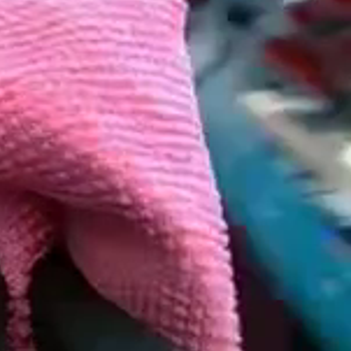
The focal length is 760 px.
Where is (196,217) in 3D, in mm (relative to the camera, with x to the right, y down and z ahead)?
(2, 5, 90)

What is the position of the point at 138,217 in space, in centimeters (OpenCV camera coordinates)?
(-0.4, 0.5, 8.6)

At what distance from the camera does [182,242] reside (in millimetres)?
87

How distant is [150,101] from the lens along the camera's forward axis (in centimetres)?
9.0

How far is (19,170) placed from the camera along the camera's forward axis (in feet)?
0.28

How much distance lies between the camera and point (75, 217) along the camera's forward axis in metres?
0.09

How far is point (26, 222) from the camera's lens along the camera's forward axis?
90 mm

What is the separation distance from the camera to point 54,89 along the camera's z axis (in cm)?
8.4

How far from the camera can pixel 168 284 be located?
0.287 feet

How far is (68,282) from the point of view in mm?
95

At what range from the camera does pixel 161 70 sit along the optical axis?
9.2cm

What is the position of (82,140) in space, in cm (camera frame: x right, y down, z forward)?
(-1.0, -0.4, 8.4)
